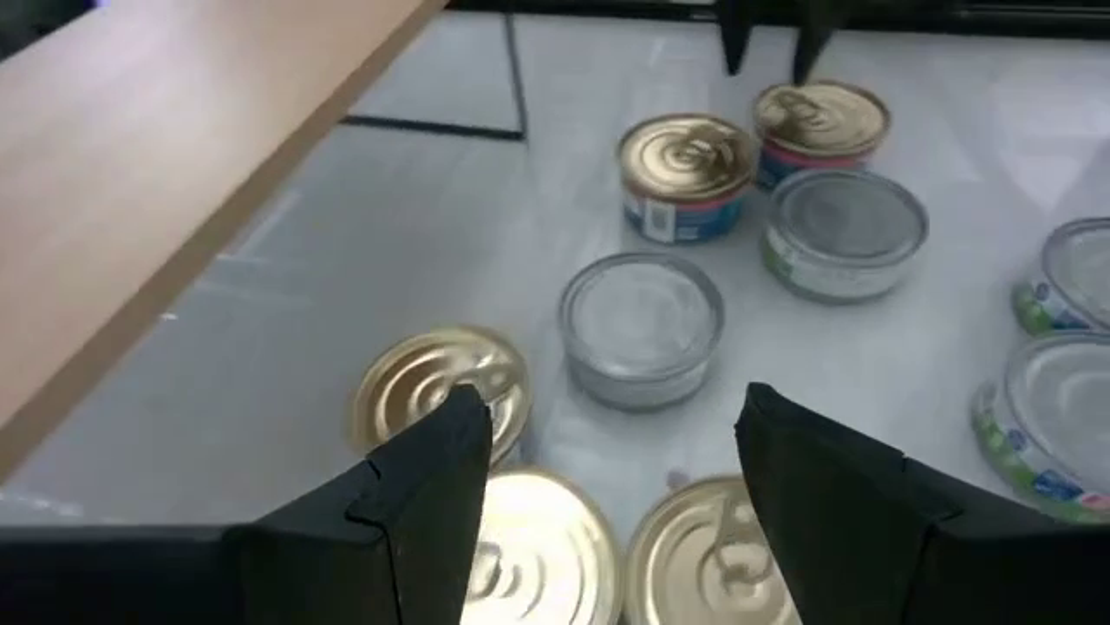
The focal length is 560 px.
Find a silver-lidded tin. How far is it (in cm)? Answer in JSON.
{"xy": [845, 235], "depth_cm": 31.6}
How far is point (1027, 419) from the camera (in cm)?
24.0
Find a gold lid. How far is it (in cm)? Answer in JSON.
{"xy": [545, 572], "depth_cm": 20.9}
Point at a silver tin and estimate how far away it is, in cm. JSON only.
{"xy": [642, 306], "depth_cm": 29.8}
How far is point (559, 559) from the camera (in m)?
0.212
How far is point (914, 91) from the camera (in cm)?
44.8
